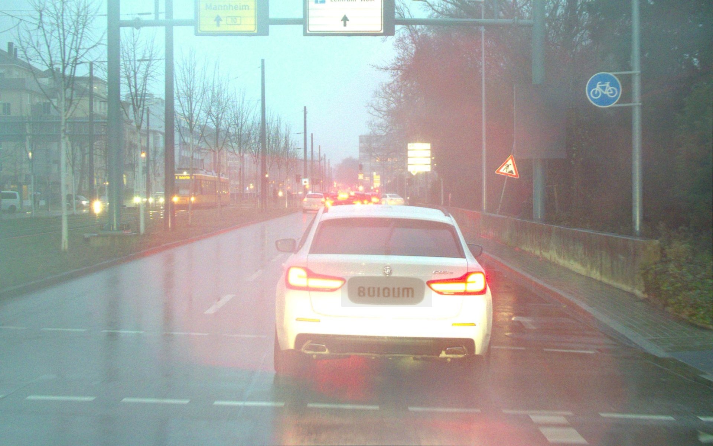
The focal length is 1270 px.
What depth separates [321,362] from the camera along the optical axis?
971cm

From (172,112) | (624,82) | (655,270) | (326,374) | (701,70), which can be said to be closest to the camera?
(326,374)

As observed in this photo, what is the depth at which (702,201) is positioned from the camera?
1946cm

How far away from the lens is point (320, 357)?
973cm

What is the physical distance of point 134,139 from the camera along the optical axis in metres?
32.5

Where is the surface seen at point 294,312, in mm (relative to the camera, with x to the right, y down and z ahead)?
(-455, 716, 9757)

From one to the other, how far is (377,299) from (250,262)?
1011mm

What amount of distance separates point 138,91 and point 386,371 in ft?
78.7

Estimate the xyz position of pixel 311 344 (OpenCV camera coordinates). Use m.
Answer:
(-0.32, 0.95, 9.70)

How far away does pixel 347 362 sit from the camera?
9.67 m

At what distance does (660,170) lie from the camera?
1052 inches

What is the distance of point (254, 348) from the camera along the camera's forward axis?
963 centimetres

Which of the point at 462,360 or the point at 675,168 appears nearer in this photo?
the point at 462,360

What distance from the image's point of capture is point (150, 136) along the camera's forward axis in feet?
125

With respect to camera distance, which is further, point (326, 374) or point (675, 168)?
point (675, 168)

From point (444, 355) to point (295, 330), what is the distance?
115cm

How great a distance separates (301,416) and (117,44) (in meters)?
24.2

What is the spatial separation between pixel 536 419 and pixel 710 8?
14.7m

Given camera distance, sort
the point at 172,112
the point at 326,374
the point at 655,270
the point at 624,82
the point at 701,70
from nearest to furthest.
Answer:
the point at 326,374
the point at 655,270
the point at 624,82
the point at 701,70
the point at 172,112

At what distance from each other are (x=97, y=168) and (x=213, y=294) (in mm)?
23520

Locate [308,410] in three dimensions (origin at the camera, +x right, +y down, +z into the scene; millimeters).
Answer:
(-341, 1438, 9588)

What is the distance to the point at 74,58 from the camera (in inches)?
1107
